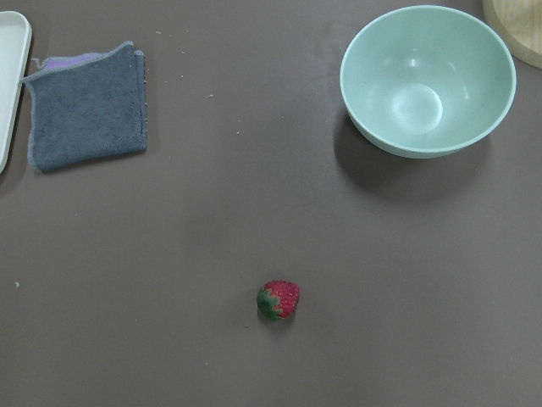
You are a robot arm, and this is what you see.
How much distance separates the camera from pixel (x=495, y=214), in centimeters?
32.7 centimeters

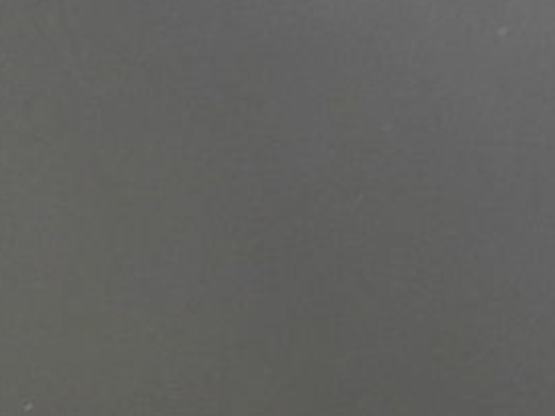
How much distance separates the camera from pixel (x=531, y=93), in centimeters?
33.0 centimeters

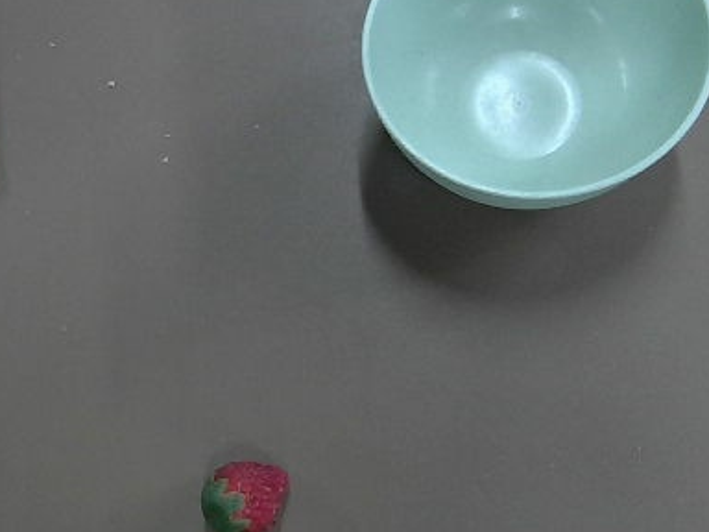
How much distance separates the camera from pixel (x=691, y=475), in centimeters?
34.3 centimeters

